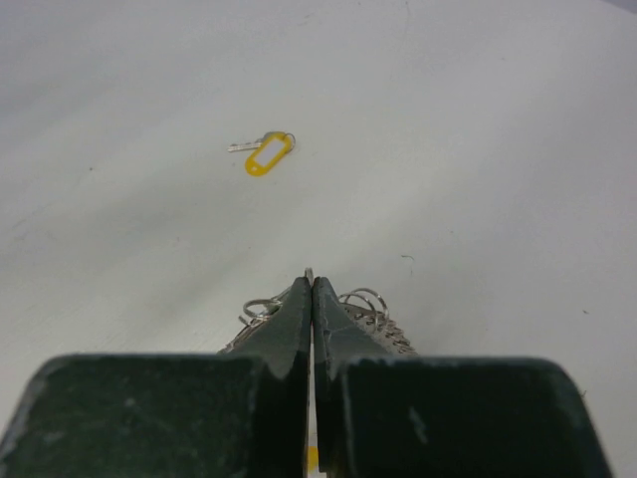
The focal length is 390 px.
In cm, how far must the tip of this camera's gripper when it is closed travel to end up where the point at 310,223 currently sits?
15.9

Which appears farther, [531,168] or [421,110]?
[421,110]

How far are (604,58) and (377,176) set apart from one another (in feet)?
0.891

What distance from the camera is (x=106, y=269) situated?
0.964 feet

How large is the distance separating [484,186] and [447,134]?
6.0 cm

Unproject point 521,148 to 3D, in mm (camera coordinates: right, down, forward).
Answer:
(175, -79, 332)

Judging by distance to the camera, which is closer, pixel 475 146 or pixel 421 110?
pixel 475 146

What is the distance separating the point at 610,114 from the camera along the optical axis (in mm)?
347

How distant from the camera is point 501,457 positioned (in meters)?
0.030

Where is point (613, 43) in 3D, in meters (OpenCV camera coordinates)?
(0.298, -0.199, 0.389)

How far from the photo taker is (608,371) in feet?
0.808

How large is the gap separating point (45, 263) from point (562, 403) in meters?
0.353

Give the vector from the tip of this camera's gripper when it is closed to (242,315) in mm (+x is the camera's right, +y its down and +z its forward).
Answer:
(-52, 36, 123)

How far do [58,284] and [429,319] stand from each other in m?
0.274

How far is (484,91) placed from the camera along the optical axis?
366 millimetres

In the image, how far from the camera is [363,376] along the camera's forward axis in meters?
0.035

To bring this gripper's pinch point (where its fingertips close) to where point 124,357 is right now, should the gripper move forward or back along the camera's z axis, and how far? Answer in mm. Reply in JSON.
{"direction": "back", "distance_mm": 114}

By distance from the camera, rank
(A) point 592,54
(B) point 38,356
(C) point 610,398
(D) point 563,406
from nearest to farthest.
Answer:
1. (D) point 563,406
2. (C) point 610,398
3. (B) point 38,356
4. (A) point 592,54

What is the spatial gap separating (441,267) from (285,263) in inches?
4.53

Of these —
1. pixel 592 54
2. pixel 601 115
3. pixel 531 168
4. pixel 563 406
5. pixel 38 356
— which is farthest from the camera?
pixel 592 54

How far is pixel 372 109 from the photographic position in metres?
0.360

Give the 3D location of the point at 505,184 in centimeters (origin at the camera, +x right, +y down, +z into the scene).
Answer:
(15.3, -4.5, 31.6)

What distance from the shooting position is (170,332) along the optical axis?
0.883 feet

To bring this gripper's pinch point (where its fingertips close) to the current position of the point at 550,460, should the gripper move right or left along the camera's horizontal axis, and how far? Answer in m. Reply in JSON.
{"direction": "right", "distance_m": 0.020}

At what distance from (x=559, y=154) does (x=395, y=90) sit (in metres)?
0.156

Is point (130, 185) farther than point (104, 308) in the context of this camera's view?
Yes

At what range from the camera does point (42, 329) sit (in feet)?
0.900
